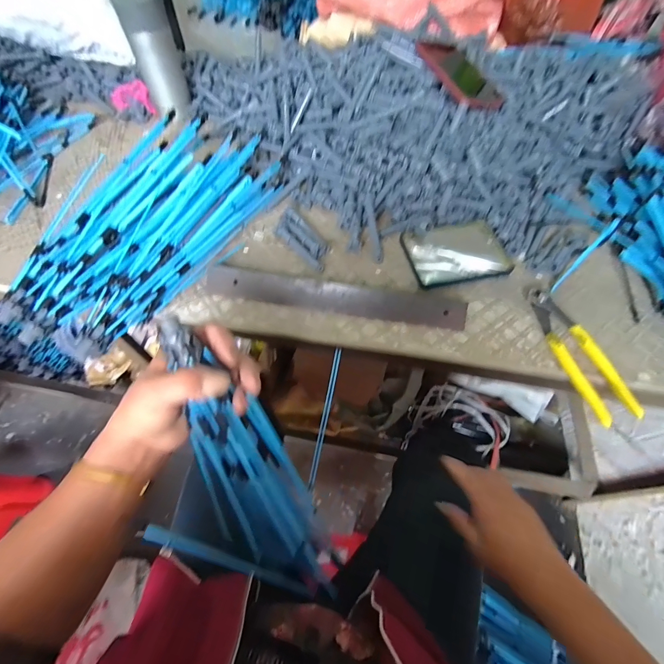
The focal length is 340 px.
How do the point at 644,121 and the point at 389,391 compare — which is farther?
the point at 389,391

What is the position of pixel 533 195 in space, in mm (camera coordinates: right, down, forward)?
(297, -202, 496)

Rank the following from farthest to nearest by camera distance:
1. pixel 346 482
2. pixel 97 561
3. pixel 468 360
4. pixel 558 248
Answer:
pixel 346 482, pixel 558 248, pixel 468 360, pixel 97 561

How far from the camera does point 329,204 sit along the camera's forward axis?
19.55 inches

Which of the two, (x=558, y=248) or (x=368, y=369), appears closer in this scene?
(x=558, y=248)

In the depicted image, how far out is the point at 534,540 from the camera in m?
0.319

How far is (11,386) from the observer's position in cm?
123.2

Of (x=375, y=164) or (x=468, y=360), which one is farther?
(x=375, y=164)

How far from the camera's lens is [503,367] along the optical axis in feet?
1.251

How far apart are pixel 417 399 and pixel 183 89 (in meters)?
0.967

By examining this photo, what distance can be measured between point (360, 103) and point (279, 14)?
55.6 cm

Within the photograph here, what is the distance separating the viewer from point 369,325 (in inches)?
15.81

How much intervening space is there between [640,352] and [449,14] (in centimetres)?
66.3

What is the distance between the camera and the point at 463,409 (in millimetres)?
1074

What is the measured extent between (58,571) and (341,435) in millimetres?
860

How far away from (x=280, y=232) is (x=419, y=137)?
24.7cm

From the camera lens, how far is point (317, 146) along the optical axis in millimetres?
521

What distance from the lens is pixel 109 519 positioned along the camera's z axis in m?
0.270

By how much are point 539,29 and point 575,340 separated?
665 mm

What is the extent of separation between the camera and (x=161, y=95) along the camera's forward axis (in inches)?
23.60

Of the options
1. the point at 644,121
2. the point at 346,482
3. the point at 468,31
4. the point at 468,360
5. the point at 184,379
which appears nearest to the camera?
the point at 184,379

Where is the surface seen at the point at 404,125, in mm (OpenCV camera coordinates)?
(108, -307, 500)

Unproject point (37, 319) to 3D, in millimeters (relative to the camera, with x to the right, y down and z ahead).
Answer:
(-322, -13, 367)
